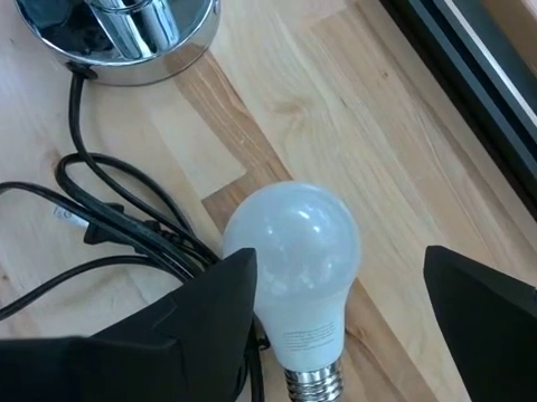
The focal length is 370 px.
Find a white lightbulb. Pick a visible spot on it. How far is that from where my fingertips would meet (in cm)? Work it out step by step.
Where the fingertips would meet: at (350, 260), depth ≈ 10.9 cm
White lightbulb: at (292, 266), depth ≈ 13.5 cm
Forward = object depth − fingertip depth = 13.5 − 10.9 = 2.6 cm
Right of the fingertips ≈ -1.9 cm
Down from the fingertips ≈ 0.7 cm
Straight-line distance = √(forward² + right² + down²) = √(2.6² + (-1.9)² + 0.7²) = 3.3 cm
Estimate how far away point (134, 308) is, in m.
0.169
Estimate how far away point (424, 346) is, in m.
0.182
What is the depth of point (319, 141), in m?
0.195
